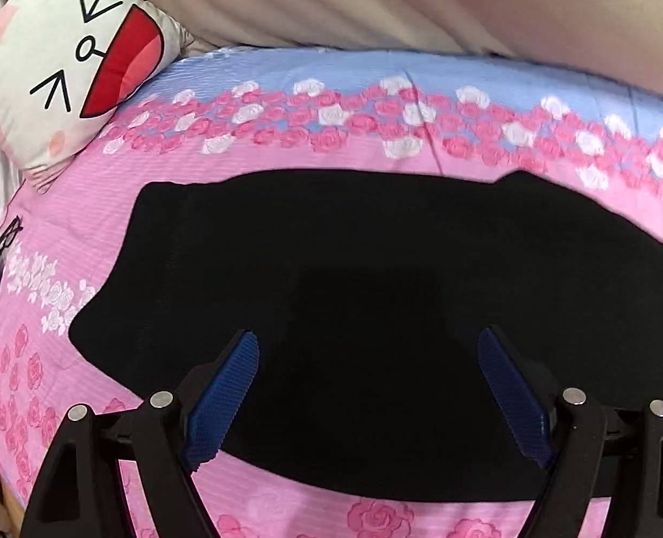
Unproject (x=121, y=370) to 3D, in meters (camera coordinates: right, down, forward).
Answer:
(-0.156, 0.078, 0.202)

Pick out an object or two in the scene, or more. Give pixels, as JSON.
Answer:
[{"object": "pink rose-print bed sheet", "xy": [379, 536]}, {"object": "cat-face pillow", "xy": [55, 67]}]

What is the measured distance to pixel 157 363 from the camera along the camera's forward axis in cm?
20.0

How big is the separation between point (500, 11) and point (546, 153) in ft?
0.57

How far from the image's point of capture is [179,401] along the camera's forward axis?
78 millimetres

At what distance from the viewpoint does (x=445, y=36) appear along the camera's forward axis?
0.32m

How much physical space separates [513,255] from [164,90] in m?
0.53

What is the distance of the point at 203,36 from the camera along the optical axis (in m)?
0.42

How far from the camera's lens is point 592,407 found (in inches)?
2.30

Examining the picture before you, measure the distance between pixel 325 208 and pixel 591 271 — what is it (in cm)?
19.4

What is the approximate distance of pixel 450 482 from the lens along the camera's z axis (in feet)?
0.47

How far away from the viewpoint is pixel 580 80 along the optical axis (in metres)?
0.29

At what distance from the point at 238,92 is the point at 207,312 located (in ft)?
1.02

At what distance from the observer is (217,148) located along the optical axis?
32.5 cm

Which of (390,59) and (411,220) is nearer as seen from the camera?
(411,220)

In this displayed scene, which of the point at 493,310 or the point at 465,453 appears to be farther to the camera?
the point at 493,310

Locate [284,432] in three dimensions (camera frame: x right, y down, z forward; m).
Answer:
(-0.028, 0.094, 0.173)

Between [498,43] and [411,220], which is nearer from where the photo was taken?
[411,220]
